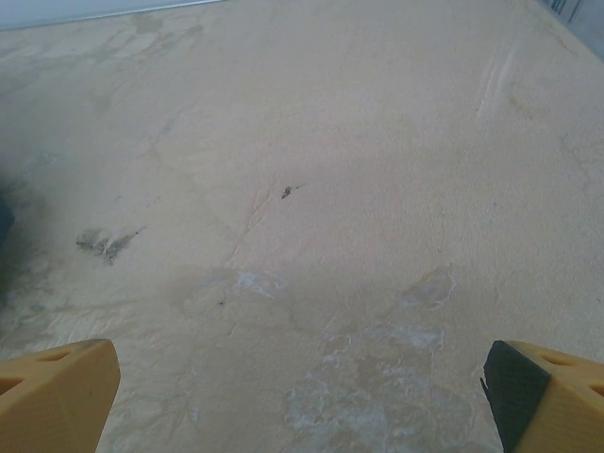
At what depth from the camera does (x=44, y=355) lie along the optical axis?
0.081 meters

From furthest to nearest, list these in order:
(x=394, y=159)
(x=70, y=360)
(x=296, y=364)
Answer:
(x=394, y=159)
(x=296, y=364)
(x=70, y=360)

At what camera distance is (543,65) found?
245mm

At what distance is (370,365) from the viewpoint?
0.451ft

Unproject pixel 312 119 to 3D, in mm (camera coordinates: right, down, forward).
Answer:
(5, -65, 224)

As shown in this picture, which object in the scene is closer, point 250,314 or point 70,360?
point 70,360

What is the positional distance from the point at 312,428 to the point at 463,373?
58mm

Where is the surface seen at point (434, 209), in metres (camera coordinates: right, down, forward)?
(0.064, -0.008, 0.179)

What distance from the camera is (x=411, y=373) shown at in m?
0.135

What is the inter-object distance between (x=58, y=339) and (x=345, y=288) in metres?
0.122

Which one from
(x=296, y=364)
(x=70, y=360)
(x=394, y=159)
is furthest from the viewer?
(x=394, y=159)

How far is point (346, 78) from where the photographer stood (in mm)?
248

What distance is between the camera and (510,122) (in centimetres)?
21.3

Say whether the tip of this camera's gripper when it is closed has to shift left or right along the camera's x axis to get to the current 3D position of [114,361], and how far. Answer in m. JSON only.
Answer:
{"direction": "left", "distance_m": 0.049}

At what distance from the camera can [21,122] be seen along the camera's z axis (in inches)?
9.47

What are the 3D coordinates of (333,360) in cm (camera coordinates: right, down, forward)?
(1.1, 5.1, 14.0)

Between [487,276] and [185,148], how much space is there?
172 millimetres

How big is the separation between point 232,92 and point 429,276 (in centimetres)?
17.4

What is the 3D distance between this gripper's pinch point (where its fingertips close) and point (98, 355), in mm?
50

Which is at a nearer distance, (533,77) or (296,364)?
(296,364)

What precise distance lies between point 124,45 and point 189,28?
0.054 m

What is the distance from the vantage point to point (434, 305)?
150 millimetres

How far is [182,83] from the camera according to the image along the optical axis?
0.256 meters

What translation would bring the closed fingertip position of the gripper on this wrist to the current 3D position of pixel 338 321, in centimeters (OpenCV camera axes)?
(1.3, 0.3, 5.5)

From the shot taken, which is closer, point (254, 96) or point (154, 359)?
point (154, 359)

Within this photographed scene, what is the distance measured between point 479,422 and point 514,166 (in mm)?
130

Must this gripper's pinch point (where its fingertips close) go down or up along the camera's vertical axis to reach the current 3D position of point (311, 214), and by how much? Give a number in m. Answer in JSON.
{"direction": "up", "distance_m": 0.041}
